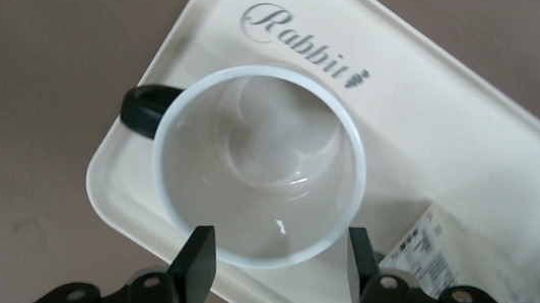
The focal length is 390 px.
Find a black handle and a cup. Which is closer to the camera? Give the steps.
Black handle: pixel (146, 102), depth ≈ 19.6 cm
Cup: pixel (259, 152), depth ≈ 25.8 cm
Comparison: 19.6 < 25.8
Closer to the camera: black handle
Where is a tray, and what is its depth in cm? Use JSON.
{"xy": [451, 143], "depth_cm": 25.7}
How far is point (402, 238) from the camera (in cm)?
26.4
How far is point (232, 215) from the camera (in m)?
0.213
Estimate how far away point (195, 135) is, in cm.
21.8
